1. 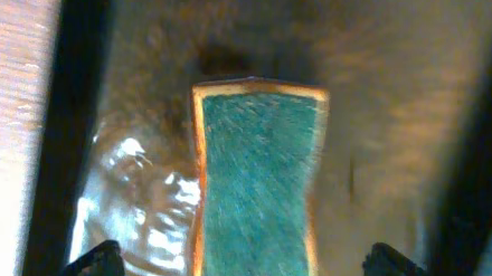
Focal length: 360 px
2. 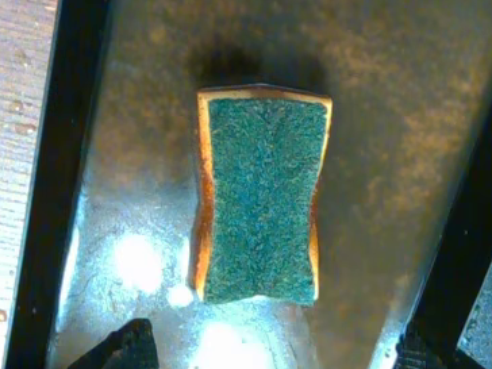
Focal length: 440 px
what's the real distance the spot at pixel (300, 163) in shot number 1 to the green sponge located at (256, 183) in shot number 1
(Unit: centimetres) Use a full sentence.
Measured in 3D, the distance from the spot at pixel (300, 163) in shot number 1 to the green sponge located at (256, 183) in shot number 1 is 1.9cm.
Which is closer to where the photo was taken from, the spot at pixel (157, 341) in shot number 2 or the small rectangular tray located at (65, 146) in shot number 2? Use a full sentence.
In the depth comparison of the spot at pixel (157, 341) in shot number 2 and the small rectangular tray located at (65, 146) in shot number 2, the closer one is the small rectangular tray located at (65, 146) in shot number 2.
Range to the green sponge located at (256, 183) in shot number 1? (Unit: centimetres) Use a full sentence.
Looking through the camera, the green sponge located at (256, 183) in shot number 1 is about 14.6cm away.
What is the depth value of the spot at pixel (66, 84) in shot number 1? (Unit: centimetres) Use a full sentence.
The distance between the lens and the spot at pixel (66, 84) in shot number 1 is 15.6cm.
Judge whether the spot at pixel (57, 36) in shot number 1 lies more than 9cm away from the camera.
yes
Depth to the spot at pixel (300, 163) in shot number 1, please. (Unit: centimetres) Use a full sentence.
The estimated depth of the spot at pixel (300, 163) in shot number 1 from the camera is 14.5cm.
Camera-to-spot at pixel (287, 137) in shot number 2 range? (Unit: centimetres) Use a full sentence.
Measured from the camera, the spot at pixel (287, 137) in shot number 2 is 17.1cm away.
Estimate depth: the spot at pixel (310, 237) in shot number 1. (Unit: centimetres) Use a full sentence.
From the lens, the spot at pixel (310, 237) in shot number 1 is about 15.3cm away.
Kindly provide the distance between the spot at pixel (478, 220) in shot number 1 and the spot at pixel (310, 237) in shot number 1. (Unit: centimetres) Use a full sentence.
The straight-line distance between the spot at pixel (478, 220) in shot number 1 and the spot at pixel (310, 237) in shot number 1 is 10.2cm.
